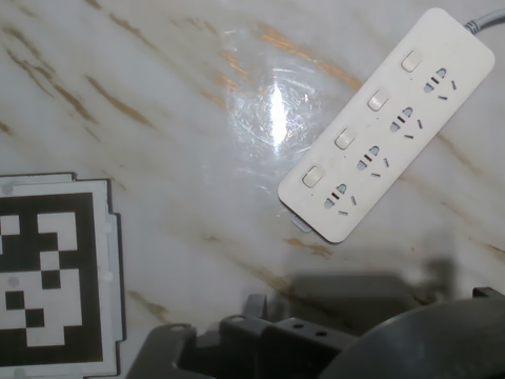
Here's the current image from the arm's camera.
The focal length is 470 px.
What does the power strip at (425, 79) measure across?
7.1 centimeters.
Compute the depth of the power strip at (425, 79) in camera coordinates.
39.6 centimeters.
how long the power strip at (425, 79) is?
20.8 centimeters.
